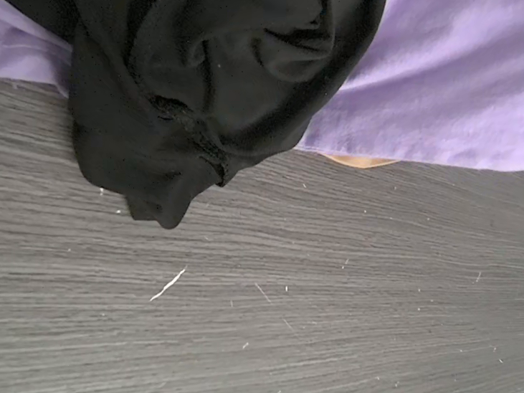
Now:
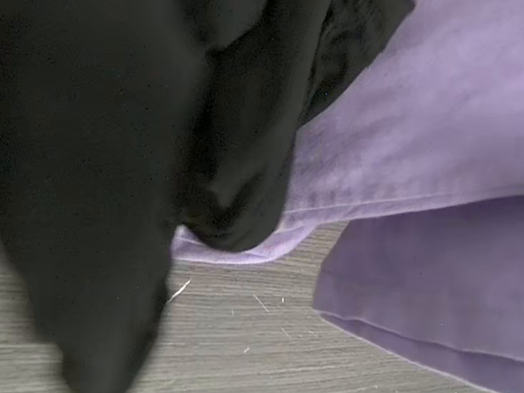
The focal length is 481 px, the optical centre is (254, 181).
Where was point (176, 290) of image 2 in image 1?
[171, 278]
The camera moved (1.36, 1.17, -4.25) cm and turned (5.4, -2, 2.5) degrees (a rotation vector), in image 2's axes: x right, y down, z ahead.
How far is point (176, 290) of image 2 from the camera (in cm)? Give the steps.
Same point in image 1: (171, 278)
Lens distortion: small, but non-square pixels can throw off triangulation
Depth ~ 28.3 cm
